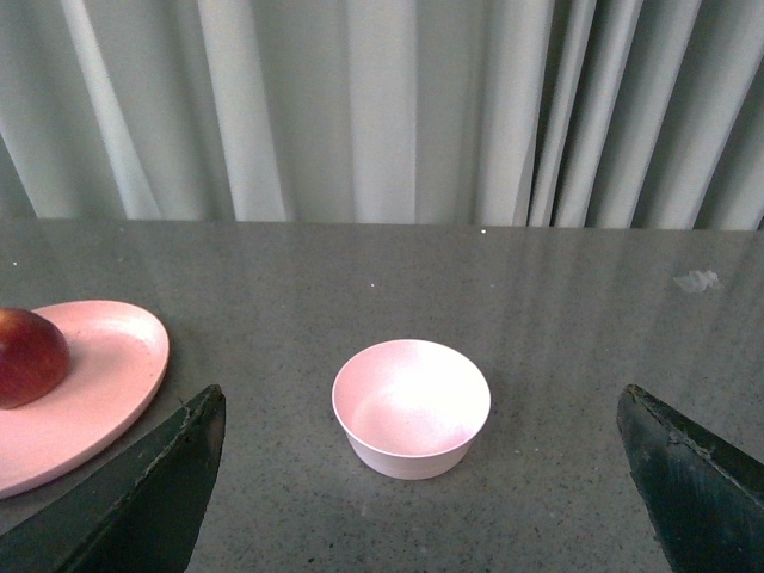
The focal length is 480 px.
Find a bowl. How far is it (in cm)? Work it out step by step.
Position in the image: (410, 399)
Edges: (383, 343), (447, 471)
Size in pixels = √((447 − 383)² + (471 − 343)²) = 143 px
Physical size ≈ 12.2 cm
Depth = focal length × physical size / size in pixels = 480 × 12.2 / 143 = 41.0 cm
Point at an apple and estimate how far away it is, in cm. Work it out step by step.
Position in the image: (36, 358)
Edges: (35, 313), (35, 399)
Size in pixels = 399 − 313 = 86 px
Physical size ≈ 7.6 cm
Depth = focal length × physical size / size in pixels = 480 × 7.6 / 86 = 42.4 cm
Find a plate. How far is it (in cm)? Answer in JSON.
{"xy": [51, 435], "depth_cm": 38.6}
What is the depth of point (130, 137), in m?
0.661
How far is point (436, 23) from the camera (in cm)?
57.6
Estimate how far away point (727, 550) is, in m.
0.072
